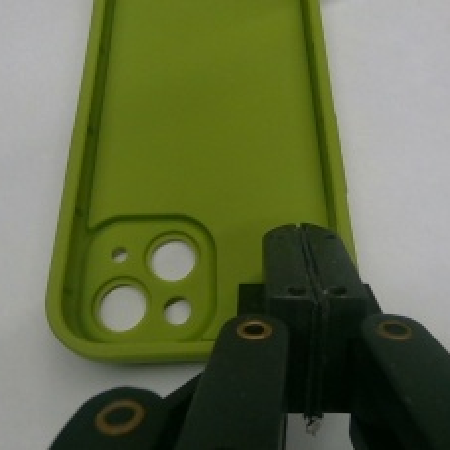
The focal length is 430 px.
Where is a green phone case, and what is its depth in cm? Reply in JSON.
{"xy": [206, 156], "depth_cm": 12.9}
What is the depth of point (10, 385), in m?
0.11
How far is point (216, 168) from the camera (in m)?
0.13
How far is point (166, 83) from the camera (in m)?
0.14
